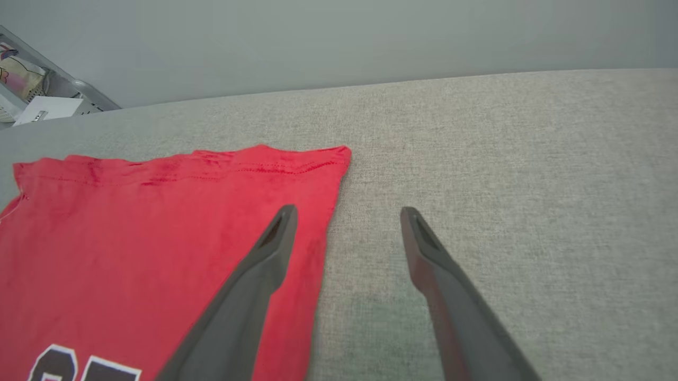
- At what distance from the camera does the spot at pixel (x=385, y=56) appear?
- Around 38.5 cm.
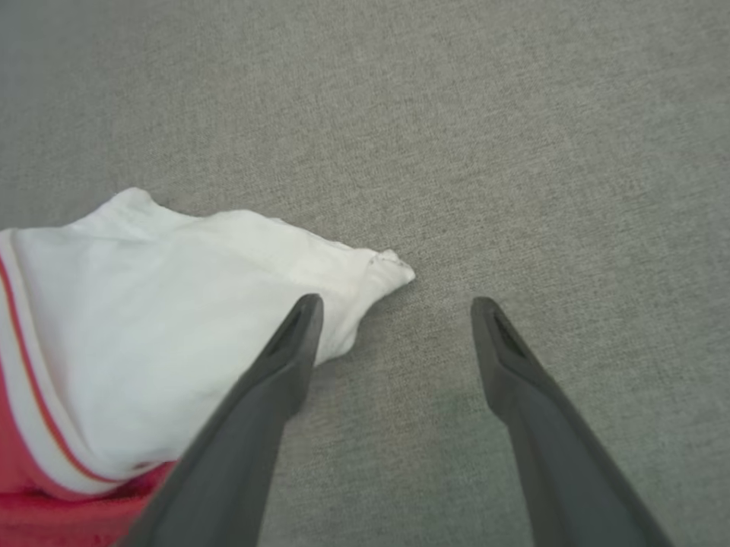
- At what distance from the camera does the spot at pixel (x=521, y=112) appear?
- Around 14.4 cm.
